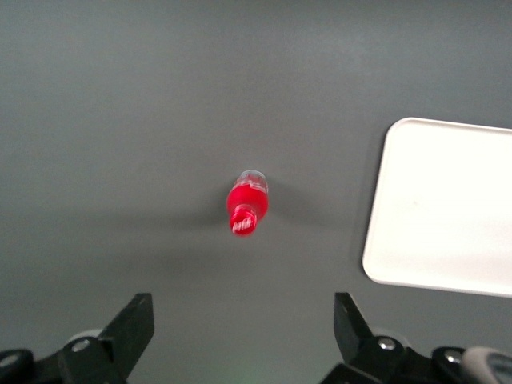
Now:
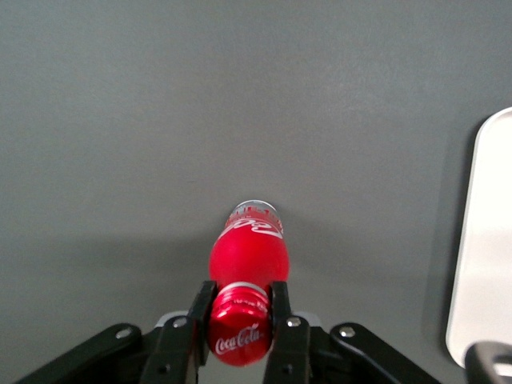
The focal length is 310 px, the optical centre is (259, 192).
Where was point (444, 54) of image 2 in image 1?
[369, 80]
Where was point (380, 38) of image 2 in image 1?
[328, 68]
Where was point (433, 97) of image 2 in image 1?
[361, 108]
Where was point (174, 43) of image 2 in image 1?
[195, 66]
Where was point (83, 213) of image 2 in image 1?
[135, 174]
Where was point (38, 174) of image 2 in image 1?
[105, 148]
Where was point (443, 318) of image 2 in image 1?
[362, 248]
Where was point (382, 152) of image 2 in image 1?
[327, 142]
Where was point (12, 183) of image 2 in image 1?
[89, 154]
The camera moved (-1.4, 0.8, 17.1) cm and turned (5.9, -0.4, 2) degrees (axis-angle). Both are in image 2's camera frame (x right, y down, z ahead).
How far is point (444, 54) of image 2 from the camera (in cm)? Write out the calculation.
Match in image 1: (369, 80)
Lens distortion: small
Corrected for the turn = (369, 80) rotated by (-5.9, 0.4, -2) degrees = (365, 111)
Parallax in x = 365 - 444 = -79 px
Pixels from centre = 365 - 259 = 106 px
Depth = (focal length · move right - pixels from centre · move ahead) / parallax = (310 · (-1.4) - 106 · 17.1) / (-79) = (-434 - 1812.6) / (-79) = -2246.6 / (-79) = 28.4 cm
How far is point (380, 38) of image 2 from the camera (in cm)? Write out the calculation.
Match in image 1: (328, 68)
Lens distortion: small
Corrected for the turn = (328, 68) rotated by (-5.9, 0.4, -2) degrees = (324, 101)
Parallax in y = 101 - 38 = 63 px
Pixels from centre = 101 - 192 = -91 px
Depth = (focal length · move down - pixels from centre · move ahead) / parallax = (310 · 0.8 - (-91) · 17.1) / 63 = (248 - (-1556.1)) / 63 = 1804.1 / 63 = 28.6 cm
